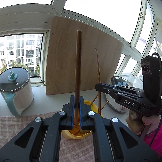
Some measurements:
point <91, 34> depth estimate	35 cm
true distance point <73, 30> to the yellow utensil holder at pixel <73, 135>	40 cm
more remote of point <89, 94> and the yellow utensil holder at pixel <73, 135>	point <89, 94>
